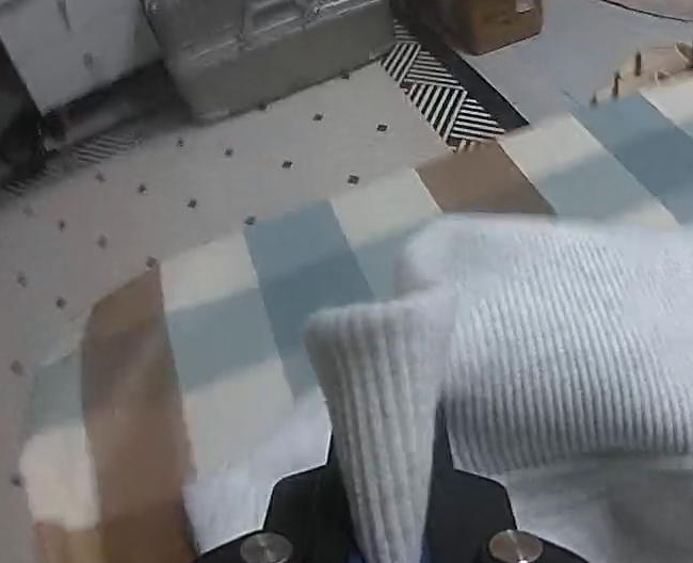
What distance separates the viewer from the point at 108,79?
1.456 m

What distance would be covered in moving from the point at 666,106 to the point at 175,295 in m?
0.367

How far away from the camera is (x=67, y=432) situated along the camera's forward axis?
35.2 cm

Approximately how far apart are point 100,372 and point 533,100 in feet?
3.071

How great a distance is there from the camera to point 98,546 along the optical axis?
29.9 cm

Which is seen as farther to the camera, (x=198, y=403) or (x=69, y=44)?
(x=69, y=44)

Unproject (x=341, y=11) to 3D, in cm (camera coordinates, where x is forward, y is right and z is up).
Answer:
(122.3, -1.4, 52.7)

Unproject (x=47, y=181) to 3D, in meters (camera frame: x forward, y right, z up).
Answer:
(1.423, -0.699, 0.226)

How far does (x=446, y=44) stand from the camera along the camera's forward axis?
1.294m

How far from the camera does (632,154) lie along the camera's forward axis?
0.406 meters

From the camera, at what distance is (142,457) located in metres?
0.332

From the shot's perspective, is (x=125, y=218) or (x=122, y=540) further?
(x=125, y=218)

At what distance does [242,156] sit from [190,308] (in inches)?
34.51

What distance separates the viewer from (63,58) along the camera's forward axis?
1.385 m

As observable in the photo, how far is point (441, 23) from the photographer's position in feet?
4.325

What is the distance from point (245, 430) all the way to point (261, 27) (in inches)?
41.19

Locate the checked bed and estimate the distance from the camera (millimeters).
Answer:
(653, 149), 405 millimeters

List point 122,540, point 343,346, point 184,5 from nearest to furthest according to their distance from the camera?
point 343,346 → point 122,540 → point 184,5
